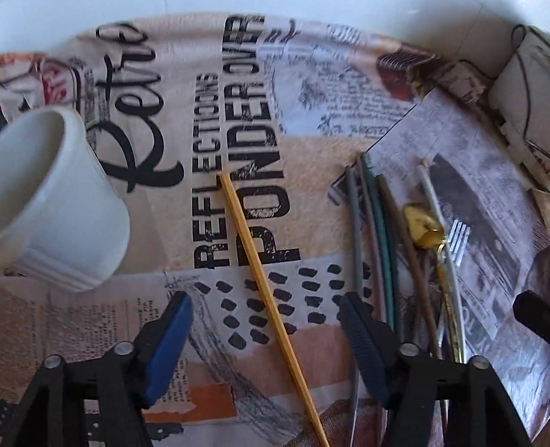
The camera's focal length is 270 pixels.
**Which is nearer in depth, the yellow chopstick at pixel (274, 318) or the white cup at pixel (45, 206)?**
the white cup

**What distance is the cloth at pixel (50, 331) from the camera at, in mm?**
approximately 127 mm

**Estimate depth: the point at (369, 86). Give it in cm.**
approximately 28.0 cm

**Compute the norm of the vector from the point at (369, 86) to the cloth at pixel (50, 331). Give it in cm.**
approximately 40.2 cm

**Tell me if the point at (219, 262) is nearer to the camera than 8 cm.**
no

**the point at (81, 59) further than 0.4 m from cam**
no

